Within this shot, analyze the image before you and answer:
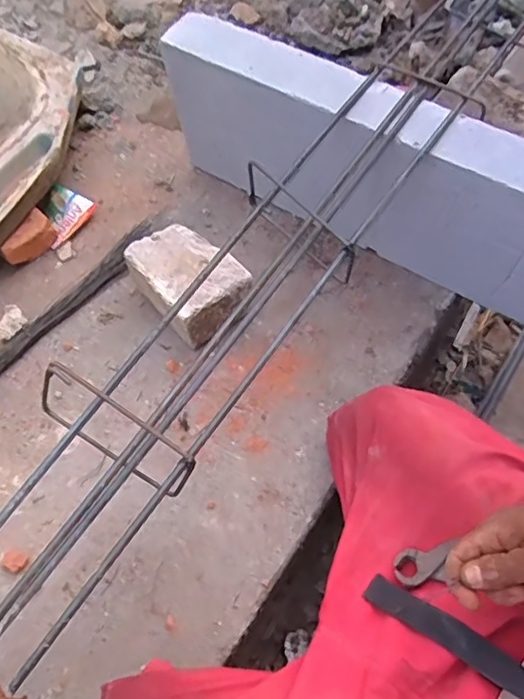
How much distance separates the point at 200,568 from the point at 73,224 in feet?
1.73

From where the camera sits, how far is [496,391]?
85.9cm

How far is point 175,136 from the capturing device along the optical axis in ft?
3.14

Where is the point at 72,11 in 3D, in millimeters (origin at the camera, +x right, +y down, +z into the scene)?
(-346, -620, 1157)

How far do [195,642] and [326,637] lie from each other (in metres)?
0.17

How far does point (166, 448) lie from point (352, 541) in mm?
270

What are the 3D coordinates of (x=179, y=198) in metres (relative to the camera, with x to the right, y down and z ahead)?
(-0.119, -0.224, 0.902)

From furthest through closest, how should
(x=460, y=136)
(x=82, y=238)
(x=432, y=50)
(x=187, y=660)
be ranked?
(x=432, y=50)
(x=82, y=238)
(x=460, y=136)
(x=187, y=660)

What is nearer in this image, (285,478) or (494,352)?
(285,478)

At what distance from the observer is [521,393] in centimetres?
84.8

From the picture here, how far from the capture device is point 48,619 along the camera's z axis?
0.60m

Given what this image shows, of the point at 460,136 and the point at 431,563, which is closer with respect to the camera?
the point at 431,563

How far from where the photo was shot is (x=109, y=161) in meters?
0.95

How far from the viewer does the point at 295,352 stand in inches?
29.30

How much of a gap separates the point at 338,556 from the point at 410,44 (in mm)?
940

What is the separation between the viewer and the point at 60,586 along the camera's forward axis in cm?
62.3

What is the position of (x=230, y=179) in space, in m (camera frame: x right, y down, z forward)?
(-0.043, -0.247, 0.882)

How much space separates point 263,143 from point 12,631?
0.64 m

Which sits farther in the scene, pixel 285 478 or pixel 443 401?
pixel 285 478

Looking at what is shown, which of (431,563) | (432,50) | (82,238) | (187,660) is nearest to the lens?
(431,563)

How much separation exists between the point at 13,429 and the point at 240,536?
1.029 ft

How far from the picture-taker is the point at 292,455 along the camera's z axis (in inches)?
26.54

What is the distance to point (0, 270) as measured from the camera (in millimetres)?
852
